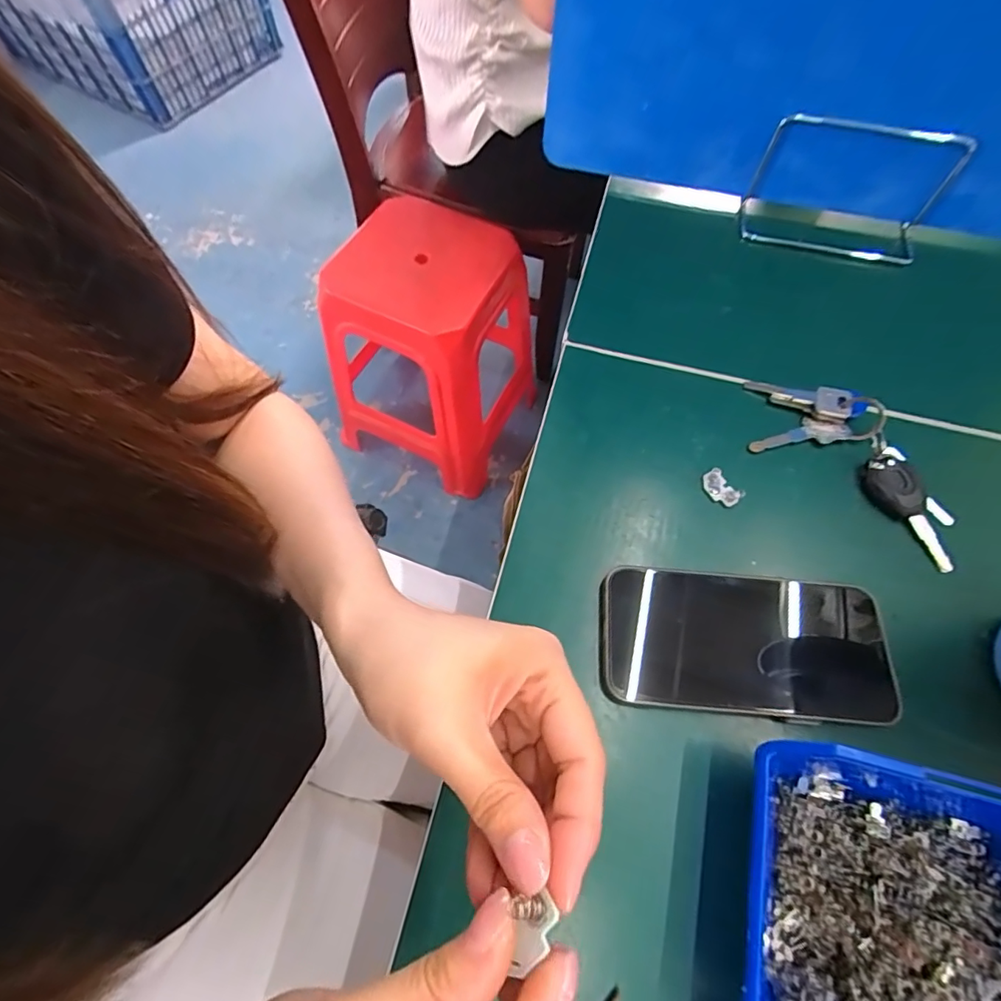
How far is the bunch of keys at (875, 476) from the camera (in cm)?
35.3
